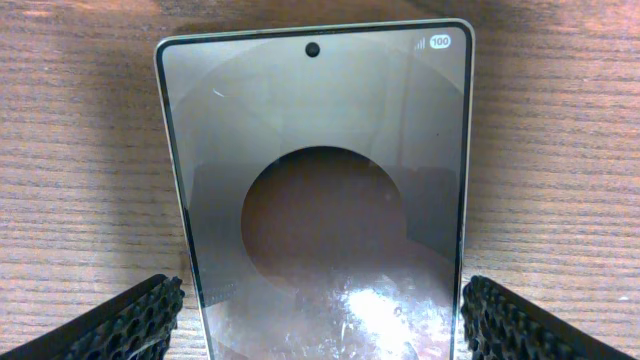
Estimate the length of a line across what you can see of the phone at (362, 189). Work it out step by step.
Real size ≈ 8.5 cm
Edge pixels: (177, 189), (465, 189)
Apparent size = 465 - 177 = 288 px
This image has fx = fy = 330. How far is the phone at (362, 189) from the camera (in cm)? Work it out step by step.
Distance from the camera = focal length * real size / apparent size = 330 * 8.5 / 288 = 9.7 cm
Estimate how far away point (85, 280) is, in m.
0.102
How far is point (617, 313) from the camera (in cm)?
11.1
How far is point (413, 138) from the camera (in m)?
0.092
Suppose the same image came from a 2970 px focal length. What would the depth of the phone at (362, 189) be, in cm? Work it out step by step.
Distance from the camera = focal length * real size / apparent size = 2970 * 8.5 / 288 = 87.7 cm
